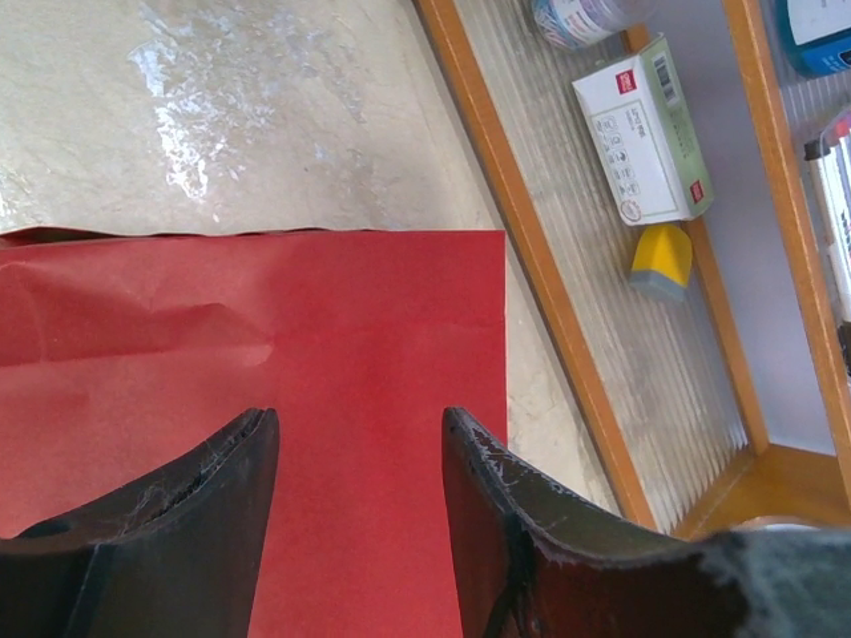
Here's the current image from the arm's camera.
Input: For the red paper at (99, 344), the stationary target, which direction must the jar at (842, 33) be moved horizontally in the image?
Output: left
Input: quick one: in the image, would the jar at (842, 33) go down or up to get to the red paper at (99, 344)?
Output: down
